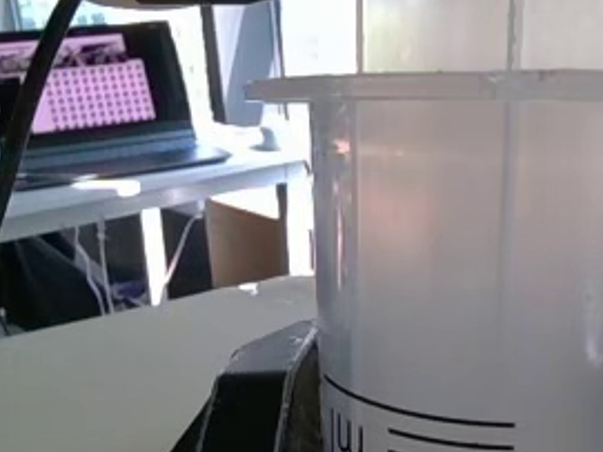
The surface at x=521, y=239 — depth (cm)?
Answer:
I'd say 7.3 cm.
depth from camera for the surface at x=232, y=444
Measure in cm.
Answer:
It's roughly 7.4 cm from the lens.
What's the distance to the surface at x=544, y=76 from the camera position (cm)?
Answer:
It's 7.1 cm away.
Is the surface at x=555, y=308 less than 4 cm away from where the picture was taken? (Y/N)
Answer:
N
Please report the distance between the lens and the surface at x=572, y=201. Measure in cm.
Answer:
About 7.3 cm.
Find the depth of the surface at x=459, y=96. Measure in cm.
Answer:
Close to 7.4 cm.
